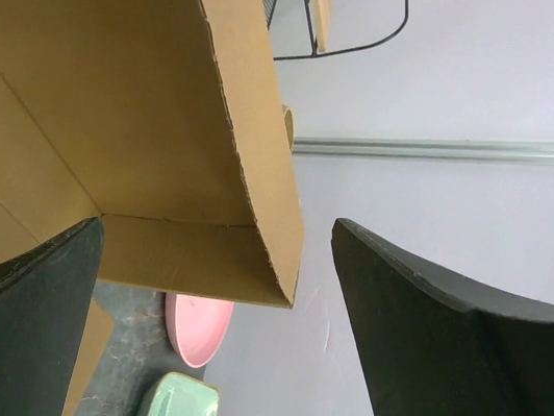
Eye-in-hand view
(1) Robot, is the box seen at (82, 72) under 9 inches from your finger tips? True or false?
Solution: true
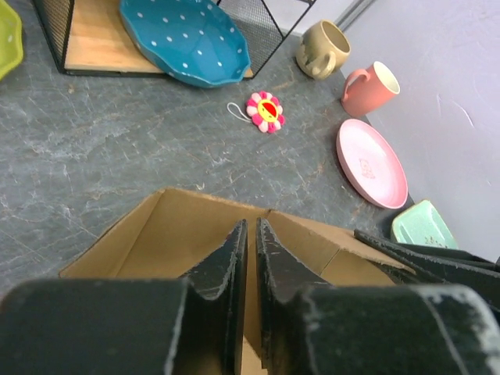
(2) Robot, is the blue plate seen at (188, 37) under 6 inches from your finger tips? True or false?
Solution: false
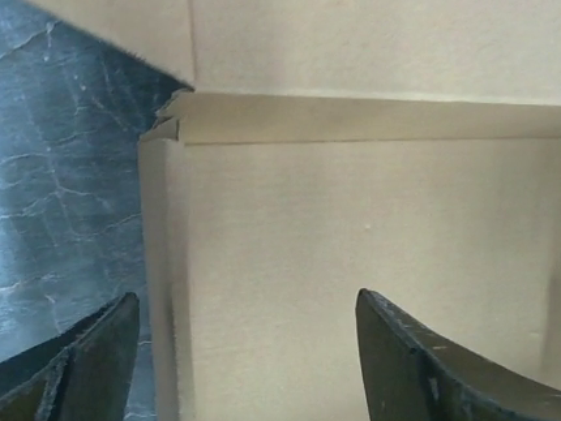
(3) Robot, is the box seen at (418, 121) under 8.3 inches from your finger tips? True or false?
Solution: true
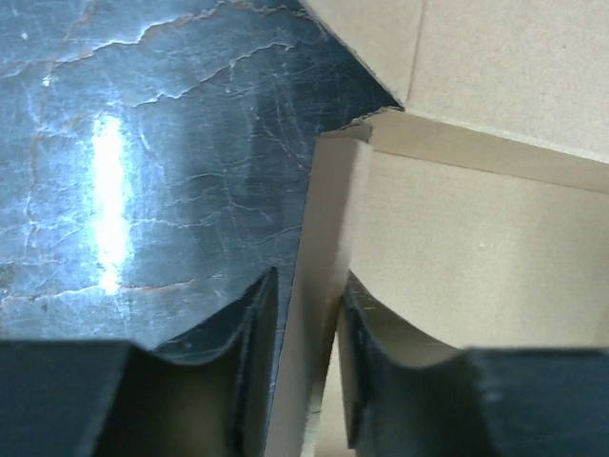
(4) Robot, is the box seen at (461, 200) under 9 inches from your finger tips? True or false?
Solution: true
